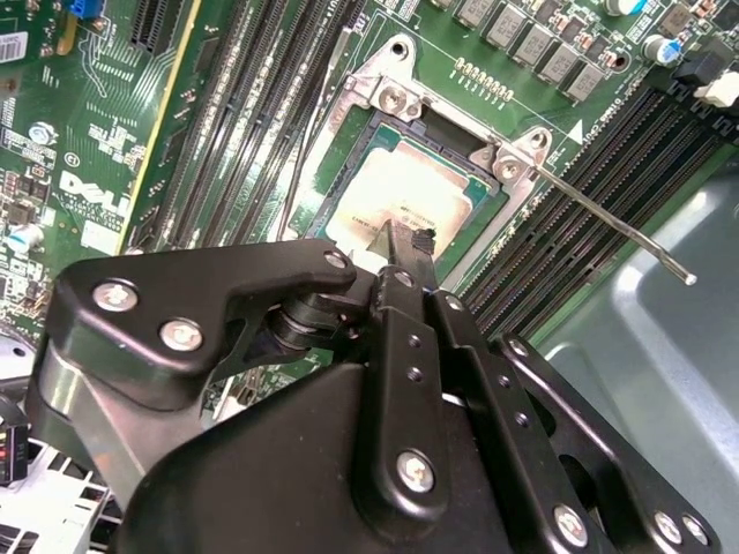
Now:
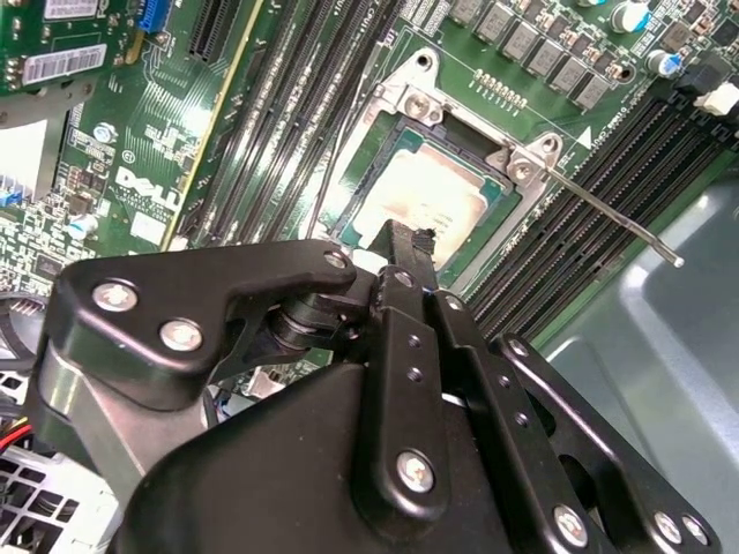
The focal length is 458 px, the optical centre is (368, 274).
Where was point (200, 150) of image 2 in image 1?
[147, 154]
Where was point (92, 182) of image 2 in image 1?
[33, 189]
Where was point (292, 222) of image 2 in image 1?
[260, 228]
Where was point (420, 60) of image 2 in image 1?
[395, 48]
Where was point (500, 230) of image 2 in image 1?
[486, 232]
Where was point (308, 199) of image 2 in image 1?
[276, 203]
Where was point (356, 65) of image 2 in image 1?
[323, 54]
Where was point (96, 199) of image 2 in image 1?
[39, 207]
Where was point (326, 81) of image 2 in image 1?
[290, 73]
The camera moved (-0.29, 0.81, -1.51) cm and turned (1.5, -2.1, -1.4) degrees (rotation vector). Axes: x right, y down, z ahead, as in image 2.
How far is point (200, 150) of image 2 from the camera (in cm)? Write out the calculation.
Match in image 1: (147, 154)
Lens distortion: small
Corrected for the turn = (147, 154) rotated by (-1.5, 2.1, 1.4) degrees = (171, 164)
Disparity in x = 171 - 200 = -29 px
Pixels from centre = 171 - 368 = -197 px
Depth = (focal length * move right - pixels from centre * move ahead) / disparity = (458 * (-0.29) - (-197) * (-1.51)) / (-29) = (-132.82 - 297.47) / (-29) = -430.29 / (-29) = 14.8 cm
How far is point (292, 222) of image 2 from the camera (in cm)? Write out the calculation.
Match in image 1: (260, 228)
Lens distortion: small
Corrected for the turn = (260, 228) rotated by (-1.5, 2.1, 1.4) degrees = (279, 238)
Disparity in y = 238 - 222 = 16 px
Pixels from centre = 238 - 274 = -36 px
Depth = (focal length * move down - pixels from centre * move ahead) / disparity = (458 * 0.81 - (-36) * (-1.51)) / 16 = (370.98 - 54.36) / 16 = 316.62 / 16 = 19.8 cm
